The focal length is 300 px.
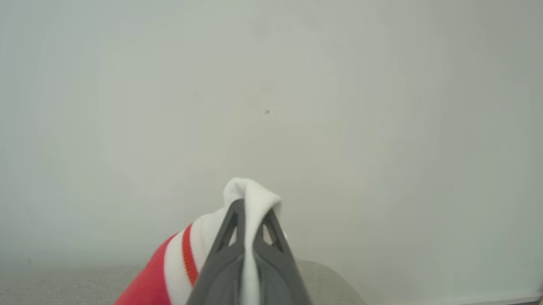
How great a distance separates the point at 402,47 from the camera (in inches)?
21.39

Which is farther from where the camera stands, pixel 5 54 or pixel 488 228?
pixel 488 228

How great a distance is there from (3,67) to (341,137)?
1.756 ft

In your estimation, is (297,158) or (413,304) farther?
(413,304)

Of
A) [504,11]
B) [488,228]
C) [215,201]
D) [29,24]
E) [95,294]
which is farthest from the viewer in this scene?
[488,228]

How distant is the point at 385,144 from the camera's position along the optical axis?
1.946ft

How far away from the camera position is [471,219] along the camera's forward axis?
2.359 feet

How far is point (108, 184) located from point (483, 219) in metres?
0.841

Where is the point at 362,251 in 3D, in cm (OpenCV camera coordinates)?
(20.6, 22.2, 65.9)

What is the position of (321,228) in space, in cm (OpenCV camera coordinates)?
(10.4, 15.9, 61.1)

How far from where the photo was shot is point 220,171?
1.696 ft

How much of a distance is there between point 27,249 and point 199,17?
475 mm

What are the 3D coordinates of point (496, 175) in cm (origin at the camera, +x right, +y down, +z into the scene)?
(52.7, 5.5, 69.8)

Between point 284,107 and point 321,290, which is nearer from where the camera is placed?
point 321,290

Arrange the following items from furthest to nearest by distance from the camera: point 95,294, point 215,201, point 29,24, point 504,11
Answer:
point 504,11
point 215,201
point 29,24
point 95,294

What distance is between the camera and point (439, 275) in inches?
29.65

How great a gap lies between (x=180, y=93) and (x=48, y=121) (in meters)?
0.197

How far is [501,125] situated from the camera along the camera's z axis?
2.130 ft

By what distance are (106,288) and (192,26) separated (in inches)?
14.84

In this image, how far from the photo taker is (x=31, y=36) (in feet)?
1.280

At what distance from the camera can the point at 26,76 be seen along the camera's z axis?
0.401 m

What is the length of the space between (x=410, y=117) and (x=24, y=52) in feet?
2.104

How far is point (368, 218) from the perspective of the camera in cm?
63.5
